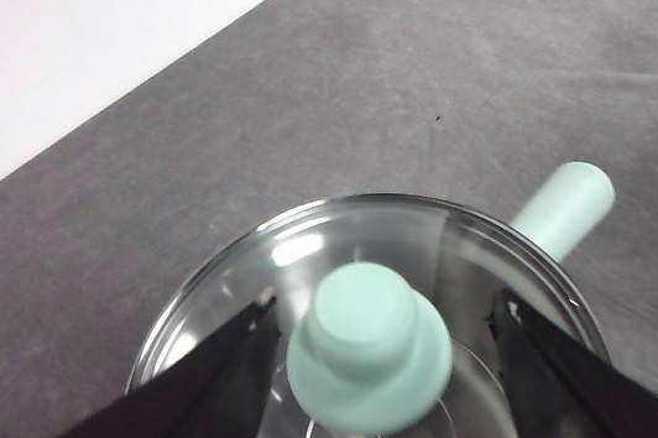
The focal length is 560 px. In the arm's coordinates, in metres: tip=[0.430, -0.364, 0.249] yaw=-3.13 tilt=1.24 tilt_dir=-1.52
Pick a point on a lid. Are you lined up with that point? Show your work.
Lid: pixel (454, 254)
Going straight down, the gripper lands at: (411, 421)
Offset right in the image: about 0.019 m
Offset up in the image: about 0.084 m
Image right, in the arm's axes = (cos(yaw), sin(yaw)) = (cos(-3.13), sin(-3.13)) = (-1.000, -0.012)
Image up, in the arm's axes = (-sin(yaw), cos(yaw)) = (0.012, -1.000)
Move = offset right * image right + offset up * image up = 0.019 * (-1.000, -0.012) + 0.084 * (0.012, -1.000) = (-0.018, -0.084) m
Goal = tip + move = (0.430, -0.364) + (-0.018, -0.084) = (0.412, -0.448) m
Length of the move = sqrt((-0.018)^2 + (-0.084)^2) = 0.086 m
Lined up (within 0.02 m)? 0.086 >= 0.02, so no
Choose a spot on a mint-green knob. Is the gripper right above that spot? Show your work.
Mint-green knob: pixel (369, 348)
Going straight down, the gripper lands at: (411, 421)
Offset right in the image: about -0.009 m
Offset up in the image: about 0.009 m
Image right, in the arm's axes = (cos(yaw), sin(yaw)) = (cos(-3.13), sin(-3.13)) = (-1.000, -0.012)
Image up, in the arm's axes = (-sin(yaw), cos(yaw)) = (0.012, -1.000)
Move = offset right * image right + offset up * image up = -0.009 * (-1.000, -0.012) + 0.009 * (0.012, -1.000) = (0.009, -0.009) m
Goal = tip + move = (0.430, -0.364) + (0.009, -0.009) = (0.439, -0.373) m
Length of the move = sqrt(0.009^2 + (-0.009)^2) = 0.013 m
Lined up (within 0.02 m)? 0.013 < 0.02, so yes
